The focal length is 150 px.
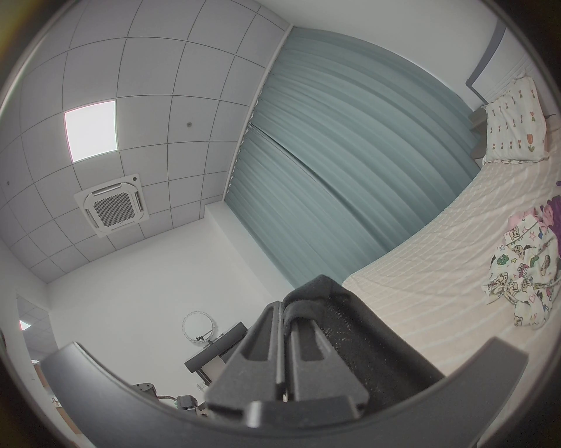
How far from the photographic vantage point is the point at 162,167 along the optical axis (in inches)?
67.09

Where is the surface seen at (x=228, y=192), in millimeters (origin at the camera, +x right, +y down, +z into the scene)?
(-1077, -677, 3017)

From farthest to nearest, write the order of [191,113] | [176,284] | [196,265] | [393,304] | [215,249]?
[215,249] → [196,265] → [176,284] → [191,113] → [393,304]

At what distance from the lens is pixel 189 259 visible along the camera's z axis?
250.4 cm

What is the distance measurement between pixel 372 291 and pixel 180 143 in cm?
260.5

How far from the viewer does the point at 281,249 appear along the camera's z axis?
2528 millimetres

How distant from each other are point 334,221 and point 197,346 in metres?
2.66

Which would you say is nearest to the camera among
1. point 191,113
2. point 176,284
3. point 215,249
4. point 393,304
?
point 393,304

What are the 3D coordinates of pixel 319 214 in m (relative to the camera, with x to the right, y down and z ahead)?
(0.494, -0.130, 1.862)

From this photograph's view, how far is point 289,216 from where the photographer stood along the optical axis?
219.4 centimetres

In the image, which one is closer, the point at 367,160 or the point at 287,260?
the point at 367,160

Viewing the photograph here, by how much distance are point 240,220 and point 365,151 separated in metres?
2.53

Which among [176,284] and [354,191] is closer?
[354,191]

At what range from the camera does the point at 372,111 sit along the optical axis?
1.09 metres

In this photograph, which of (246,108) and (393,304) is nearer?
(393,304)

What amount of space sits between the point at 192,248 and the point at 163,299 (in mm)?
1063

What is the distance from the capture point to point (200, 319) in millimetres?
1963

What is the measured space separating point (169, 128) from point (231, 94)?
92.0 centimetres

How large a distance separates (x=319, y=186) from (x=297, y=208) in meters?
0.46

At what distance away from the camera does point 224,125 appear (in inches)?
74.73

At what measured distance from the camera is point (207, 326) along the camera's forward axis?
194.5 centimetres

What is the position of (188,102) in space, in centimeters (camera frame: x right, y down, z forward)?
(-108.3, -144.4, 130.2)

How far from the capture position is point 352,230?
1.64 metres
